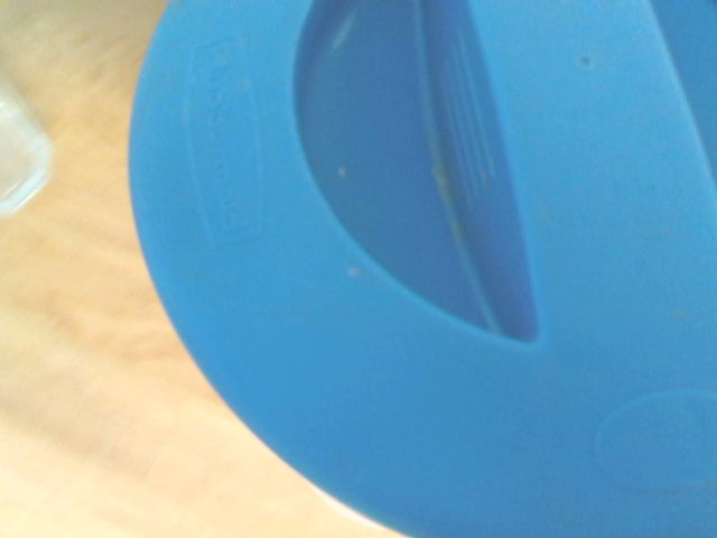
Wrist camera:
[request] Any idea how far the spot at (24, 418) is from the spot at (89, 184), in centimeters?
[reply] 13.4 cm
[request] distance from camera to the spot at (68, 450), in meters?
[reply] 0.359 m
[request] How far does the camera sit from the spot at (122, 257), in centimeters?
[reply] 38.6 cm
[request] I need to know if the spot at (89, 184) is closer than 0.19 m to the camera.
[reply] no
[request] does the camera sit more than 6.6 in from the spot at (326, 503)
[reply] yes
